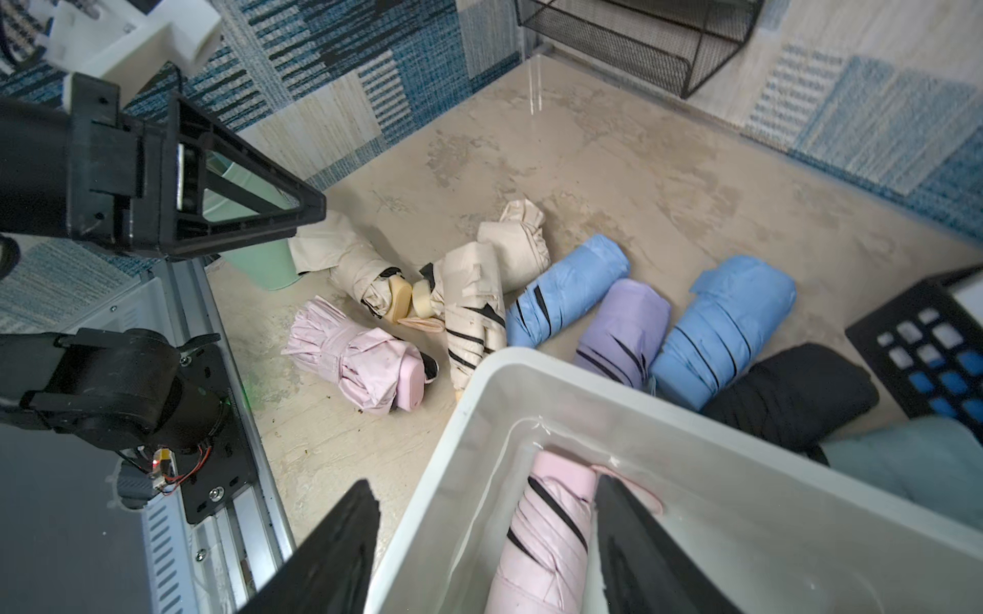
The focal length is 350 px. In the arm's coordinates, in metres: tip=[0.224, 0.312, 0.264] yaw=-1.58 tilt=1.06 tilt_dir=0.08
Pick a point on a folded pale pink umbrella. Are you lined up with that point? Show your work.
Folded pale pink umbrella: at (543, 531)
Going straight down, the gripper lands at: (530, 534)
Error right in the image ≈ 0.010 m
Error up in the image ≈ 0.002 m
Image right, in the arm's axes = (cos(yaw), sin(yaw)) = (cos(-1.58), sin(-1.58)) = (-0.009, -1.000)
Image up, in the arm's axes = (-sin(yaw), cos(yaw)) = (1.000, -0.009)
Move = error right × image right + error up × image up = 0.010 × (-0.009, -1.000) + 0.002 × (1.000, -0.009) = (0.002, -0.010) m
Target = tip + move = (0.224, 0.312) + (0.002, -0.010) = (0.226, 0.302) m
Length of the move = √(0.002² + (-0.010)²) = 0.010 m
Lined up (within 0.02 m)? 0.010 < 0.02, so yes
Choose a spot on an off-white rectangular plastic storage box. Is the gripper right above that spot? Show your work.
Off-white rectangular plastic storage box: at (479, 393)
Going straight down, the gripper lands at: (530, 534)
Error right in the image ≈ -0.022 m
Error up in the image ≈ 0.067 m
Image right, in the arm's axes = (cos(yaw), sin(yaw)) = (cos(-1.58), sin(-1.58)) = (-0.009, -1.000)
Image up, in the arm's axes = (-sin(yaw), cos(yaw)) = (1.000, -0.009)
Move = error right × image right + error up × image up = -0.022 × (-0.009, -1.000) + 0.067 × (1.000, -0.009) = (0.067, 0.021) m
Target = tip + move = (0.224, 0.312) + (0.067, 0.021) = (0.291, 0.333) m
Length of the move = √(0.067² + 0.021²) = 0.070 m
Lined up (within 0.02 m)? 0.070 ≥ 0.02, so no
